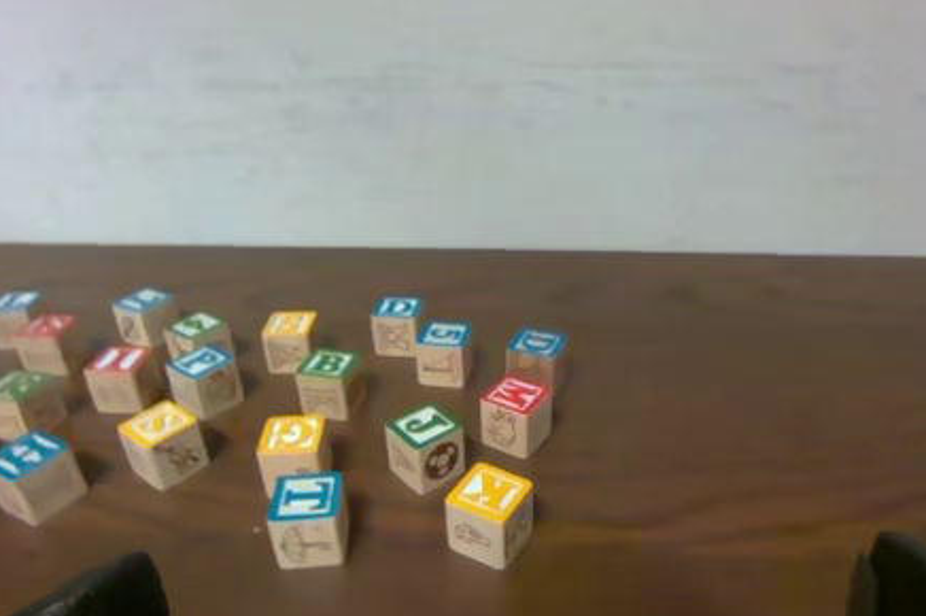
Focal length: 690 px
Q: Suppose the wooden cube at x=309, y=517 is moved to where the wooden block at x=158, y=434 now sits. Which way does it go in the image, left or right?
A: left
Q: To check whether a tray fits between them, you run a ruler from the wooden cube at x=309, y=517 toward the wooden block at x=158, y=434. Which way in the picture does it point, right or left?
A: left
